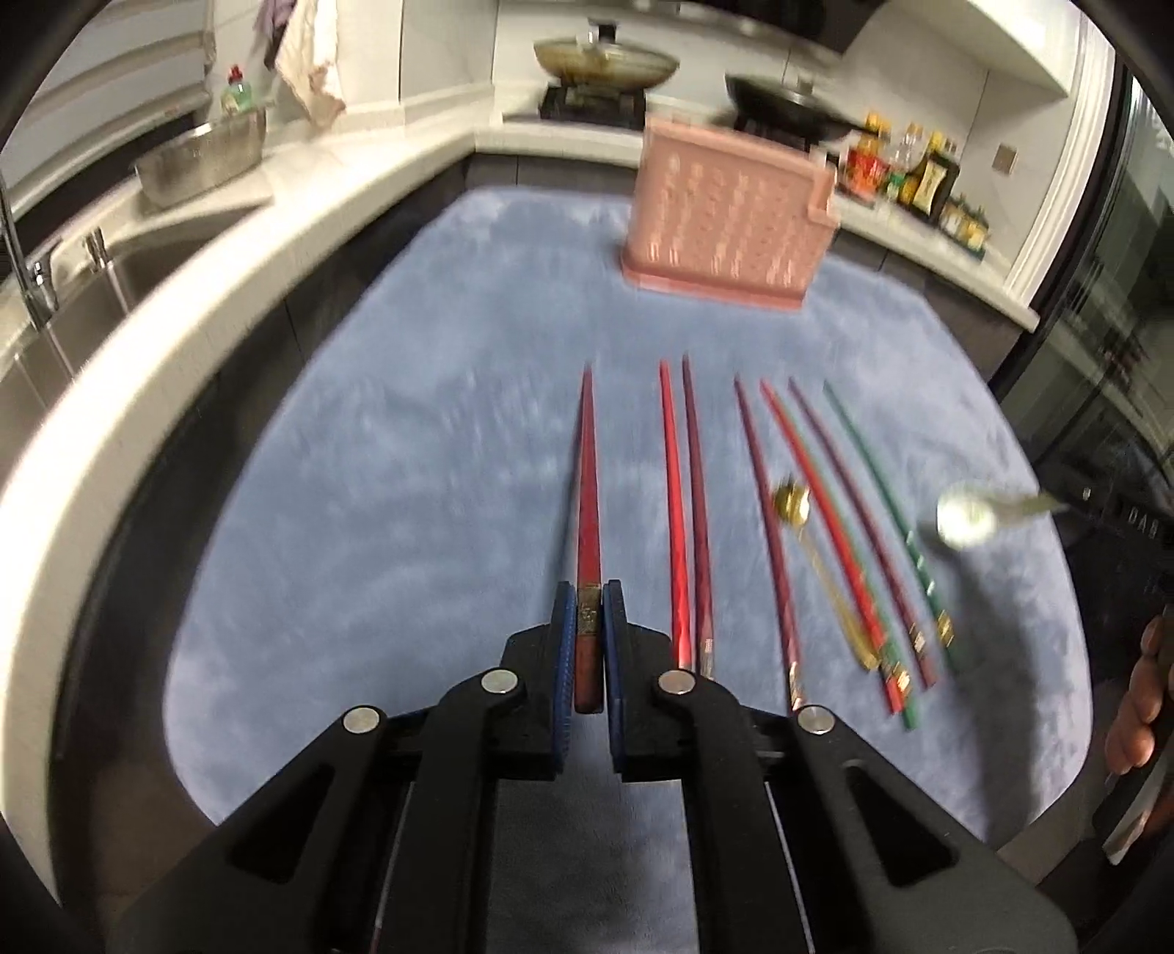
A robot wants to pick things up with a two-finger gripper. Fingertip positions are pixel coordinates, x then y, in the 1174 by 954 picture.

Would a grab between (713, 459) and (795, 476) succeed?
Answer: No

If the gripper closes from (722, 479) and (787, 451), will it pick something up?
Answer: No

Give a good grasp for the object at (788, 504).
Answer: [[773, 478], [803, 539]]

